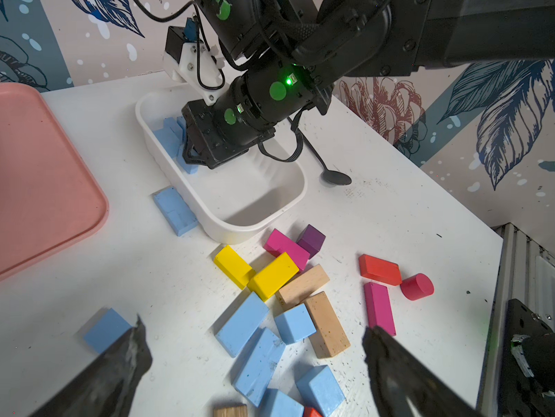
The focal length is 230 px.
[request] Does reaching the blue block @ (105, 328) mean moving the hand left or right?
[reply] Relative to the end effector, the blue block @ (105, 328) falls on the left.
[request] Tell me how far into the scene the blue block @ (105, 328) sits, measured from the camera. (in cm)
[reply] The blue block @ (105, 328) appears at a camera distance of 21.7 cm.
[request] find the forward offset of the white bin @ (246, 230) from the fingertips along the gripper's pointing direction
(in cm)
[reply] Looking down the gripper's axis, the fingertips are behind the white bin @ (246, 230) by 15.5 cm.
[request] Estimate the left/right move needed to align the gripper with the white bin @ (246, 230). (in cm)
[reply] In the left-right direction, the white bin @ (246, 230) is displaced from the claw by 0.7 cm left.
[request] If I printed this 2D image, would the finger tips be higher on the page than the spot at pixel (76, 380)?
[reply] Yes.
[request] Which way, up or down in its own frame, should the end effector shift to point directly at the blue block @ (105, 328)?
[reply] To aim directly at the blue block @ (105, 328), the end effector must shift, in its own frame, down.
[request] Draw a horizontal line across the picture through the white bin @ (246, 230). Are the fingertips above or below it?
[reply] The fingertips appear below the white bin @ (246, 230) in the picture.
